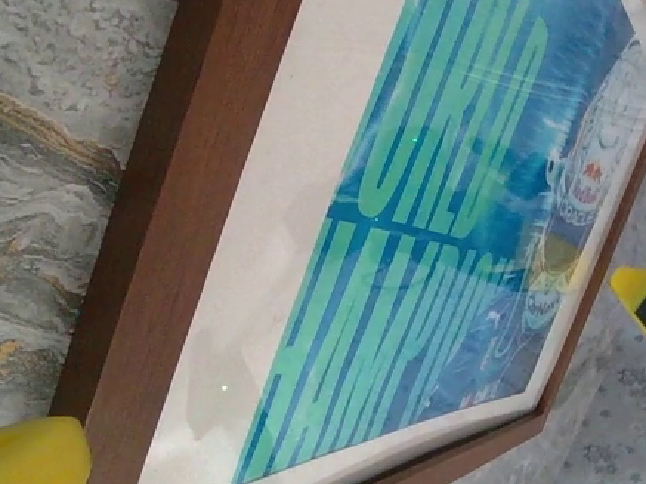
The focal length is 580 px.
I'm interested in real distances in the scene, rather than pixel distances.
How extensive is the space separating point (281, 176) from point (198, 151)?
0.037 metres

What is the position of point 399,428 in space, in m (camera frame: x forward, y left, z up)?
(0.293, -0.039, -0.094)

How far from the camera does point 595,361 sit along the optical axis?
0.656 meters

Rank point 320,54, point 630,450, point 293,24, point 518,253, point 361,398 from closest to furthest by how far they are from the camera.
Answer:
point 293,24
point 320,54
point 361,398
point 518,253
point 630,450

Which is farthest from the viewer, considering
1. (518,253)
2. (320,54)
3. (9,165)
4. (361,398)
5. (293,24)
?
(518,253)

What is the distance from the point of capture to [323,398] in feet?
0.749

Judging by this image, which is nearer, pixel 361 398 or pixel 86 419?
pixel 86 419

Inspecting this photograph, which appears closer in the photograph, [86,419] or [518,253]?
[86,419]

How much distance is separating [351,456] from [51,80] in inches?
8.00

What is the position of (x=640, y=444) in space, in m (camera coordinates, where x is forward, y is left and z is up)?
(0.729, -0.415, -0.265)

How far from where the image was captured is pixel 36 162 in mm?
124

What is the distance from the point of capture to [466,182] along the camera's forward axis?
0.835 feet

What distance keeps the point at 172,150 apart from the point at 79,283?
0.040m

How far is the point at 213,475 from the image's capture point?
193 millimetres

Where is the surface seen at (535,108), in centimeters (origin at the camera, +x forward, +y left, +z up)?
(28.1, -10.6, 6.6)

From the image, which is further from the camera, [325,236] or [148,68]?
[325,236]

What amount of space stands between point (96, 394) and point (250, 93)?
80 mm

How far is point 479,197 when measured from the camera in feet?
0.882

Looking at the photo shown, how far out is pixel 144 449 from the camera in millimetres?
157

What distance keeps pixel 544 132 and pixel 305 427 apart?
19.3 cm

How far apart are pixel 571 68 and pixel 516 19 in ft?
0.253

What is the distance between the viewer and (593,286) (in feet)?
1.552

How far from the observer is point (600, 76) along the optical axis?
33.1 cm
